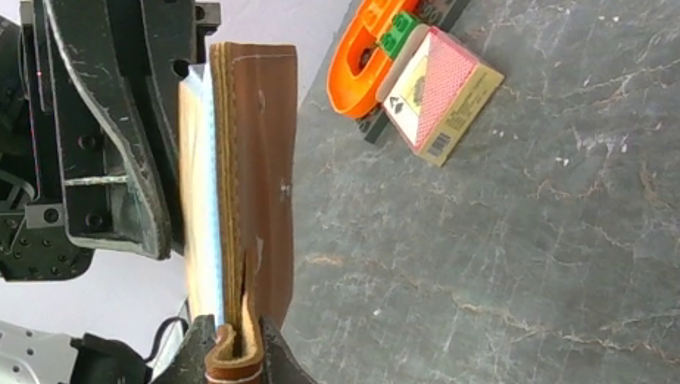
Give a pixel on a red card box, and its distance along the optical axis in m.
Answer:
(440, 93), 0.416 m

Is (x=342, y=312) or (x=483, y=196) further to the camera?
(x=342, y=312)

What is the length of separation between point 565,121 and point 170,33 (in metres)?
0.201

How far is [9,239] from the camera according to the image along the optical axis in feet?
1.121

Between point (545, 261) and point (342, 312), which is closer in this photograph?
point (545, 261)

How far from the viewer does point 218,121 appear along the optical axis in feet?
0.341

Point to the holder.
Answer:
(270, 150)

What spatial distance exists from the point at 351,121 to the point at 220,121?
48.5 cm

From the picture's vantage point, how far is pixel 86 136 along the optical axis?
0.230m

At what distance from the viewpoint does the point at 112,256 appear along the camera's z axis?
0.805 m

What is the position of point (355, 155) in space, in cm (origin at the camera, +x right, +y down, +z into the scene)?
(1.0, -3.0, 54.5)

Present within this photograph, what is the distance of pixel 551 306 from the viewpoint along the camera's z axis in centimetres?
29.1

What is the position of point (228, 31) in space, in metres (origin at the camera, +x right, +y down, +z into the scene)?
(-0.137, -0.192, 0.776)

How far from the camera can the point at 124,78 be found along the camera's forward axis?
218 millimetres

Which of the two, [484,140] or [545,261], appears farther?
[484,140]

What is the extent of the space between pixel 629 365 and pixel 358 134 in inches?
13.61

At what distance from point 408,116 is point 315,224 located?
0.511ft

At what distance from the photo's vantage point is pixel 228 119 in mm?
104

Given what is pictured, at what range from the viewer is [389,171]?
1.572 ft
